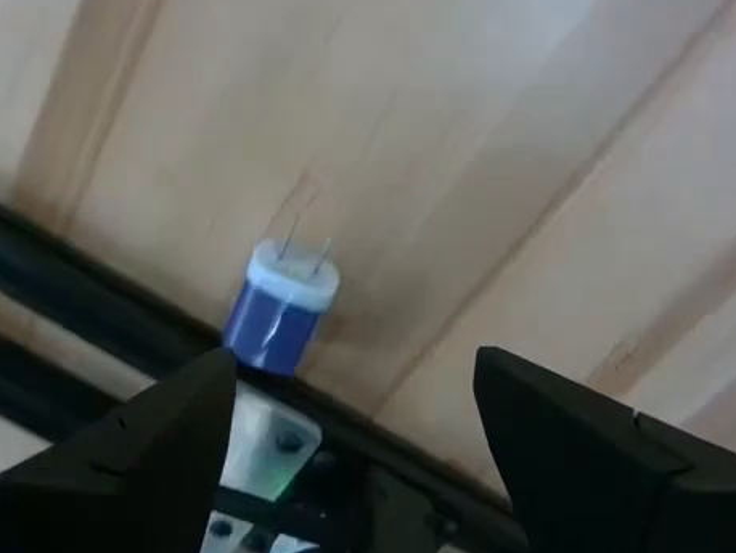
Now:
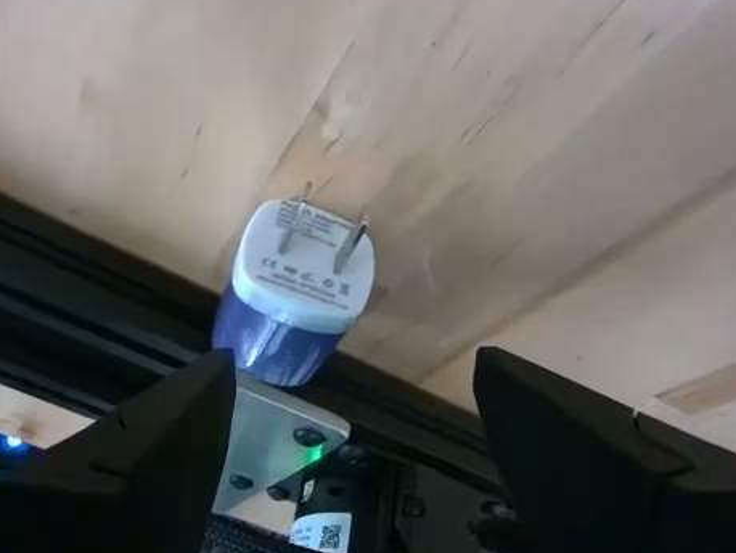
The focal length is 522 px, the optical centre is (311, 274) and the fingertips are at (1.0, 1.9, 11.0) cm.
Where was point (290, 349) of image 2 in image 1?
[284, 331]
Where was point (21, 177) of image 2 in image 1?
[94, 234]
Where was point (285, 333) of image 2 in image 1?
[282, 313]
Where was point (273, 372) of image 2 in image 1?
[271, 358]
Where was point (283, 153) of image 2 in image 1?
[281, 205]
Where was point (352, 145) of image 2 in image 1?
[325, 198]
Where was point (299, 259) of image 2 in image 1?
[292, 263]
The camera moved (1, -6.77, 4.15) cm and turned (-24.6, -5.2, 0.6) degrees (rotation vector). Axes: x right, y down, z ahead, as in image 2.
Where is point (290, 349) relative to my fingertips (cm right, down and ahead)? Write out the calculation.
Match in image 1: (284, 331)
Lens distortion: small
Corrected for the turn = (284, 331) rotated by (24.6, 5.2, -0.6) degrees = (331, 101)
Disparity in y = 101 - 349 = -248 px
Pixels from centre = 101 - 274 = -173 px
Depth = (focal length · move down - pixels from centre · move ahead) / disparity = (522 · (-6.77) - (-173) · 4.15) / (-248) = (-3533.94 - (-717.95)) / (-248) = -2815.99 / (-248) = 11.4 cm
Right of the camera = (x - centre x) · depth / focal length = (290 - 311) · 11.4 / 522 = -0.5 cm
Down from the camera = (y - centre y) · depth / focal length = (349 - 274) · 11.4 / 522 = 1.6 cm
From the fingertips = (right, down, depth) - fingertips = (-0.5, 1.6, 11.4) - (1.0, 1.9, 11.0) = (-1.5, -0.3, 0.4) cm
Would the fingertips close on that exact spot? yes
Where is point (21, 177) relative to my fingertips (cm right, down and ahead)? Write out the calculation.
Match in image 1: (94, 234)
Lens distortion: small
Corrected for the turn = (94, 234) rotated by (24.6, 5.2, -0.6) degrees = (122, -7)
Disparity in y = -7 - 177 = -184 px
Pixels from centre = -7 - 274 = -281 px
Depth = (focal length · move down - pixels from centre · move ahead) / disparity = (522 · (-6.77) - (-281) · 4.15) / (-184) = (-3533.94 - (-1166.15)) / (-184) = -2367.79 / (-184) = 12.9 cm
Right of the camera = (x - centre x) · depth / focal length = (21 - 311) · 12.9 / 522 = -7.2 cm
Down from the camera = (y - centre y) · depth / focal length = (177 - 274) · 12.9 / 522 = -2.4 cm
From the fingertips = (right, down, depth) - fingertips = (-7.2, -2.4, 12.9) - (1.0, 1.9, 11.0) = (-8.2, -4.3, 1.9) cm
Would the fingertips close on that exact spot? no
